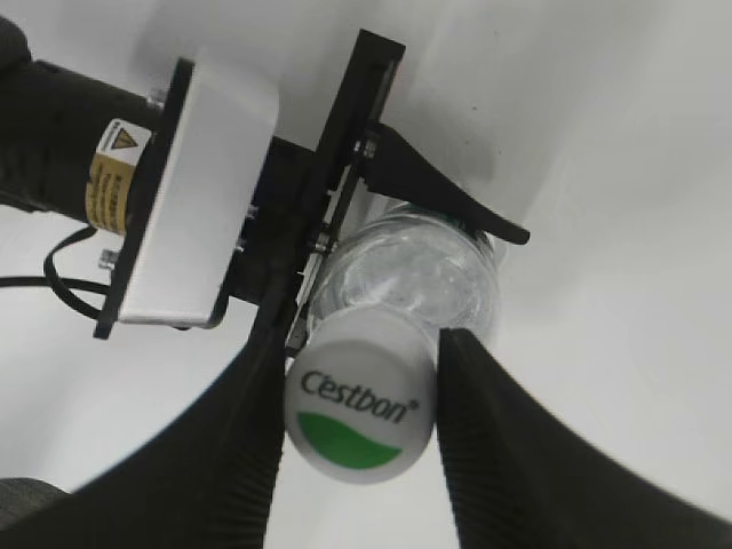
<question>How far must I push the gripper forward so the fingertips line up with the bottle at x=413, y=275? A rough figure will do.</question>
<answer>4 centimeters</answer>
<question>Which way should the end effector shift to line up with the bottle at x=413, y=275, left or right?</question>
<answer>right</answer>
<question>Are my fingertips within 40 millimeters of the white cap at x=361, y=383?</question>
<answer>yes</answer>
